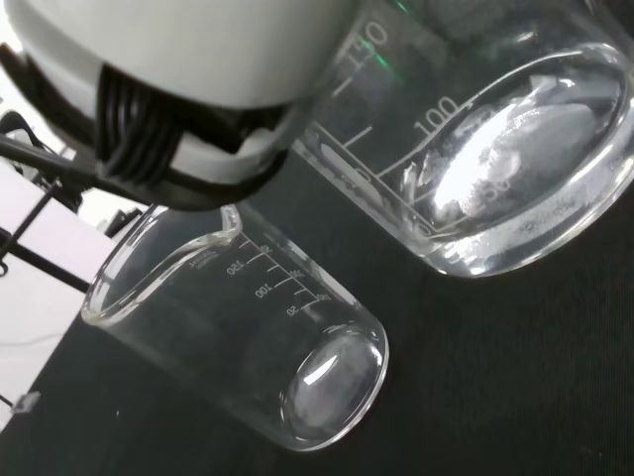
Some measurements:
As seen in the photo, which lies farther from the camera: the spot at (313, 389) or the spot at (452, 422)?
spot at (313, 389)
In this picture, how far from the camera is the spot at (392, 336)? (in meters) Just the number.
0.241
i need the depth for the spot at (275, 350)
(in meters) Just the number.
0.244
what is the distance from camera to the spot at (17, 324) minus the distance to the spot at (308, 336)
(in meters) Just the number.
0.714
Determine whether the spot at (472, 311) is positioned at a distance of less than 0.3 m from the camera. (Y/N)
Y
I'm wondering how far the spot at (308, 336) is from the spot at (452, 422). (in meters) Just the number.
0.078
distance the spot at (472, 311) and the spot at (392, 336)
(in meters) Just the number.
0.036
